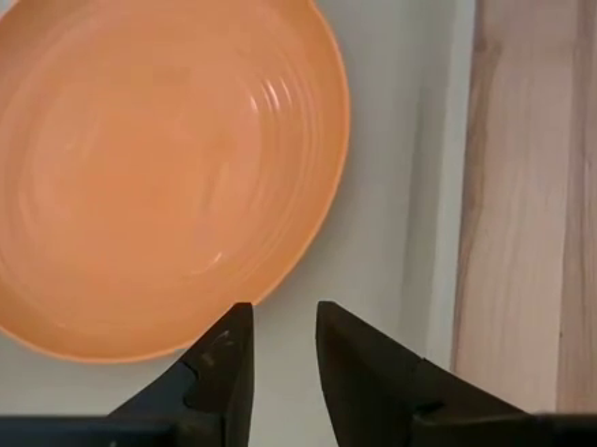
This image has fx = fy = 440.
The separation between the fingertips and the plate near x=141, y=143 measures 20.0 cm.
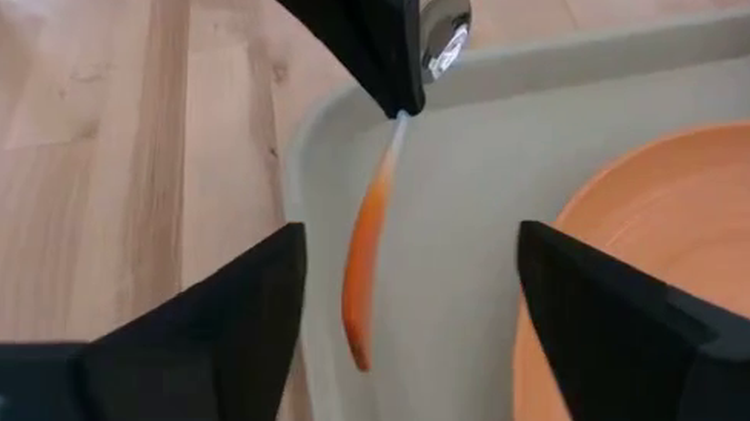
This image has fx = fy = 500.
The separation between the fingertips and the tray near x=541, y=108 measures 17.2 cm.
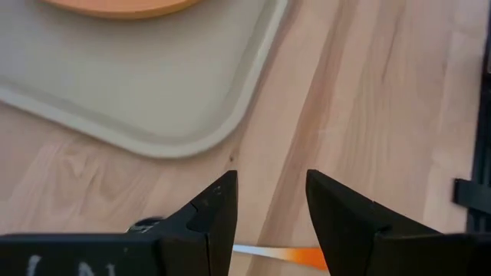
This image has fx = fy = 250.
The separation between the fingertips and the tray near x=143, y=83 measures 16.5 cm.
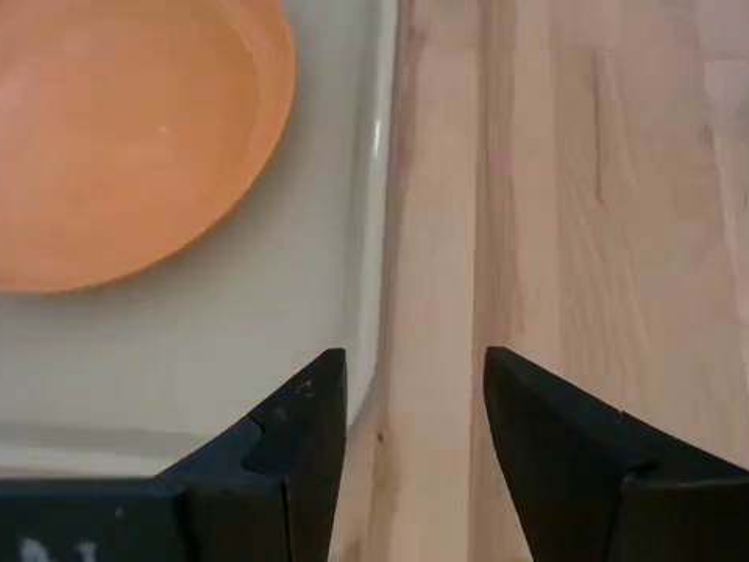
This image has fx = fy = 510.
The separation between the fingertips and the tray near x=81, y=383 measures 23.1 cm.
